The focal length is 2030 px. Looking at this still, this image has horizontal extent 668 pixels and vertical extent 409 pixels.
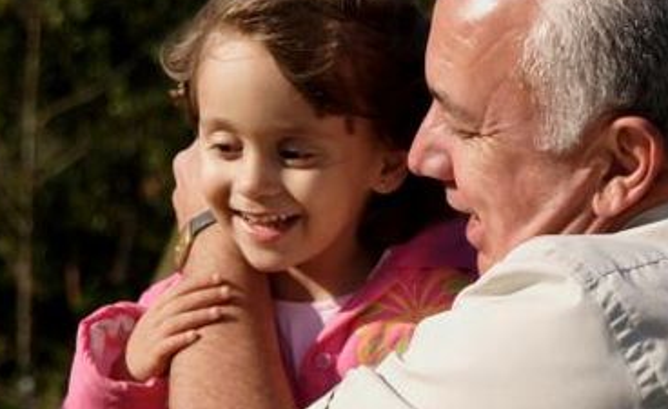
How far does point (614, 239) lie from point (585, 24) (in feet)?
0.85

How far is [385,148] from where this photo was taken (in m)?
2.89

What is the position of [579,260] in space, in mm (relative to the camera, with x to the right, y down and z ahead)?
(280, 64, 2298)

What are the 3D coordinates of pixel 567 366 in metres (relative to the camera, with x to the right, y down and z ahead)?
(0.26, 0.18, 2.24)

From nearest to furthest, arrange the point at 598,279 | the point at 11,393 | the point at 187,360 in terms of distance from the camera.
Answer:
the point at 598,279 < the point at 187,360 < the point at 11,393

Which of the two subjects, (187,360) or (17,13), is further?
(17,13)

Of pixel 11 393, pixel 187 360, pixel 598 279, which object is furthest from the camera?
pixel 11 393

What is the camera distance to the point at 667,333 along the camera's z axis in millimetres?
2271

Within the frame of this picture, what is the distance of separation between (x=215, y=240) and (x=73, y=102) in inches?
184

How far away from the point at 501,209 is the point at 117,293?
5116 mm

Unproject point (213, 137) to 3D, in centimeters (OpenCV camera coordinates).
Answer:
(-17, -9, 284)

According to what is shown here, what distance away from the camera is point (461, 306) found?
7.77ft

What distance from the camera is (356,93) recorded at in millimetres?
2825

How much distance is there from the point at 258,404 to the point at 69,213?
16.6ft

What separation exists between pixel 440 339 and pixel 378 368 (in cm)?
11

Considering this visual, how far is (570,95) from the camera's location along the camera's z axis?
243 cm

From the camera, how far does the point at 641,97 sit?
2.41 metres

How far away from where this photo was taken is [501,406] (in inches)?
88.9

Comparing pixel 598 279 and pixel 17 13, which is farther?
pixel 17 13

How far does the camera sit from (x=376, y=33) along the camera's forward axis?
2.86 m

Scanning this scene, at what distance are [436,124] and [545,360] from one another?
19.1 inches

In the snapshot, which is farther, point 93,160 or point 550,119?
point 93,160

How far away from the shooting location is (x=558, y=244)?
2.33 metres
